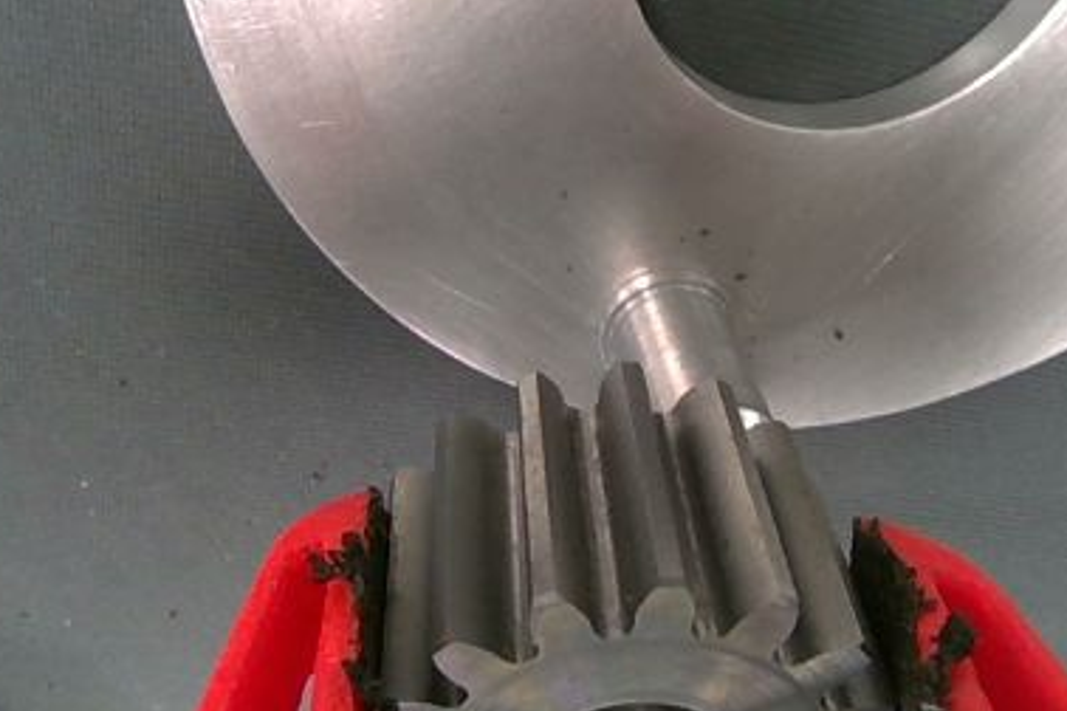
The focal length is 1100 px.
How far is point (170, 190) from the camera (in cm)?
12.2
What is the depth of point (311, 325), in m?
0.134
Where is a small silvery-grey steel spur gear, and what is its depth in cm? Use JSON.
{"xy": [633, 675], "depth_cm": 7.9}
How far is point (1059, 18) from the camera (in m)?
0.114
